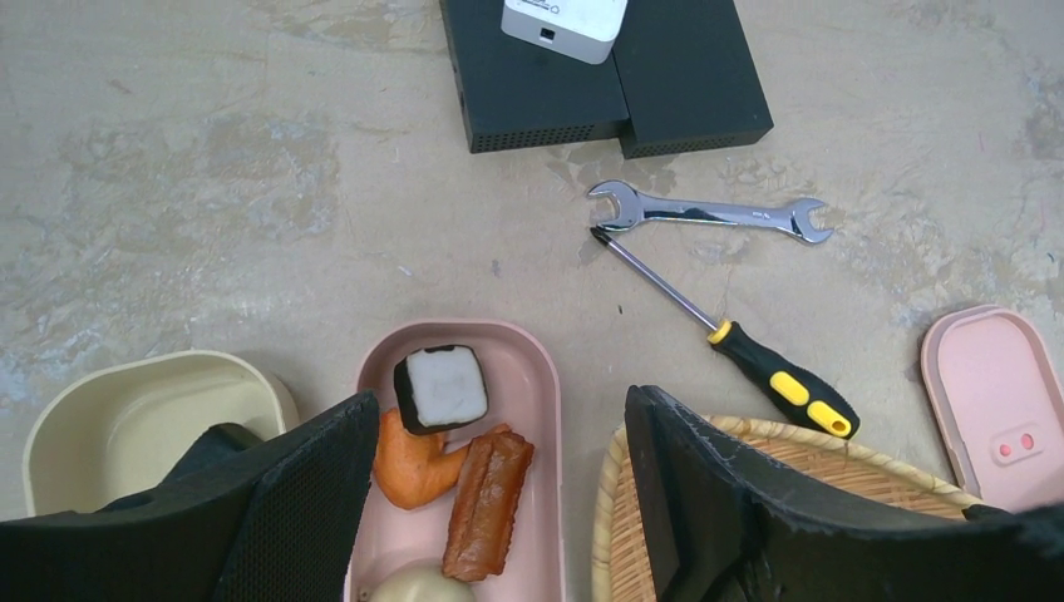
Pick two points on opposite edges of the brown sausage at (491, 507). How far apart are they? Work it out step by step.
True size ≈ 3.2 cm
Endpoints: (455, 498), (515, 513)
Size in the image = √((515 - 455)² + (513 - 498)²) = 62 px
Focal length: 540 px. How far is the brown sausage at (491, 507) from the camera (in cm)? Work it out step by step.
Depth = focal length · true size / size in the image = 540 · 3.2 / 62 = 27.9 cm
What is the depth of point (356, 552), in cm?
26.6
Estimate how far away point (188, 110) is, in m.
0.310
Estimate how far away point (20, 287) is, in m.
0.275
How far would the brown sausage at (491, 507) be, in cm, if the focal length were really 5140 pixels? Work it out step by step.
Depth = focal length · true size / size in the image = 5140 · 3.2 / 62 = 265.3 cm
